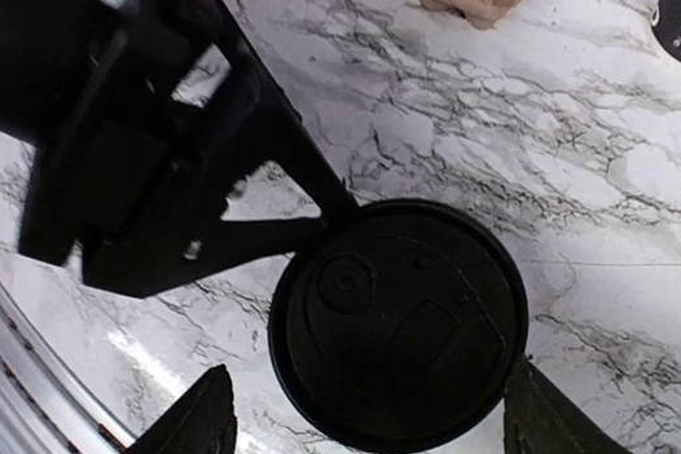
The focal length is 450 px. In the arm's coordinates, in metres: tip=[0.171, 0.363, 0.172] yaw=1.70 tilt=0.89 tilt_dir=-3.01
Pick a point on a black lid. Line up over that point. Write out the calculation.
Black lid: at (399, 320)
Where the gripper would land: (370, 384)
Gap right in the picture ≈ 0.010 m
Gap up in the picture ≈ 0.020 m
Picture right, in the arm's axes = (cos(yaw), sin(yaw)) = (cos(1.70), sin(1.70)) = (-0.129, 0.992)
Picture up, in the arm's axes = (-sin(yaw), cos(yaw)) = (-0.992, -0.129)
Move = gap right × picture right + gap up × picture up = 0.010 × (-0.129, 0.992) + 0.020 × (-0.992, -0.129) = (-0.021, 0.007) m
Target = tip + move = (0.171, 0.363) + (-0.021, 0.007) = (0.150, 0.370) m
Length of the move = √((-0.021)² + 0.007²) = 0.022 m
Lined up already (within 0.02 m)? 0.022 ≥ 0.02, so no
